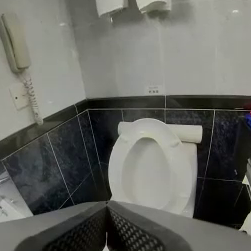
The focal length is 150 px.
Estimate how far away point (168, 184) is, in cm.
56.2
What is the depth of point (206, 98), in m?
0.594
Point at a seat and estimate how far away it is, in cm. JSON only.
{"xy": [153, 162], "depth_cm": 59.6}
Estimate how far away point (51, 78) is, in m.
0.664
